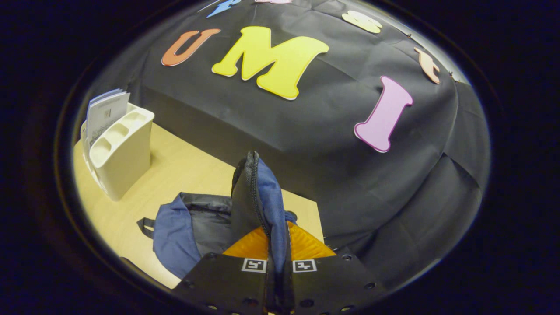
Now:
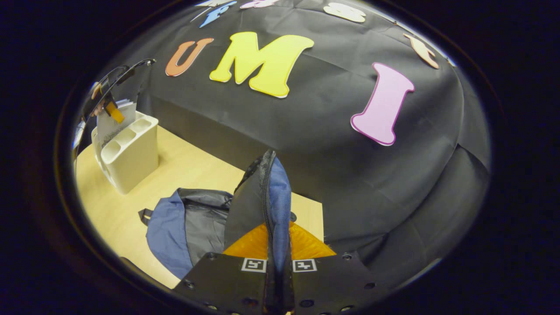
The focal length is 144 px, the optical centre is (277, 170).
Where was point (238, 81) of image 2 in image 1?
[244, 77]
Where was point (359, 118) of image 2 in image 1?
[361, 126]
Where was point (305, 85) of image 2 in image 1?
[314, 89]
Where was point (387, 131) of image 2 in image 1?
[384, 139]
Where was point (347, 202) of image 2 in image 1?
[341, 201]
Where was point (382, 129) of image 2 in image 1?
[380, 137]
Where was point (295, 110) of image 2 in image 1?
[302, 113]
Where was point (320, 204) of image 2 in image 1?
[315, 202]
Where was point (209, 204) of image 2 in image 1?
[217, 210]
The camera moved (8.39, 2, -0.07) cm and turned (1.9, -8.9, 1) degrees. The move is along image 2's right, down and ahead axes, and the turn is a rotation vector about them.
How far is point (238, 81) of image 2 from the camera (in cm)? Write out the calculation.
Same point in image 1: (244, 77)
Lens distortion: too large to triangulate
Depth ~ 40.8 cm
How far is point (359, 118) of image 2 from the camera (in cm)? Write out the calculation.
Same point in image 1: (361, 126)
Lens distortion: too large to triangulate
Depth ~ 34.4 cm
